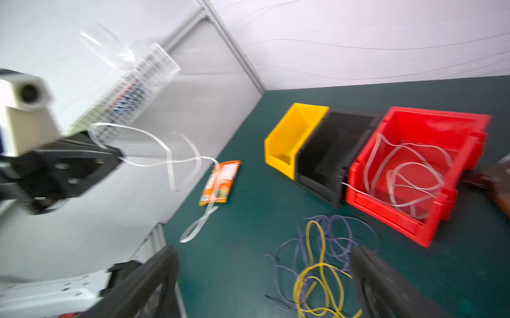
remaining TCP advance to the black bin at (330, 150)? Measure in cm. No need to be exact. About 35 cm
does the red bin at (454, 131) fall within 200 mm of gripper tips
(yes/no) No
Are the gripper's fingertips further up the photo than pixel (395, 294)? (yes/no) Yes
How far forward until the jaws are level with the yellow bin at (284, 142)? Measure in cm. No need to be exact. About 42 cm
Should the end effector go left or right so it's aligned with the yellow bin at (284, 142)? Right
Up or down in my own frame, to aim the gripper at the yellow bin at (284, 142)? Down
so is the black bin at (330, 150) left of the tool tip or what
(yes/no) No
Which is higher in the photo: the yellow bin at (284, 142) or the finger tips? The yellow bin at (284, 142)
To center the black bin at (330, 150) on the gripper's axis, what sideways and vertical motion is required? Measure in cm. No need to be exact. Right 17 cm, down 11 cm
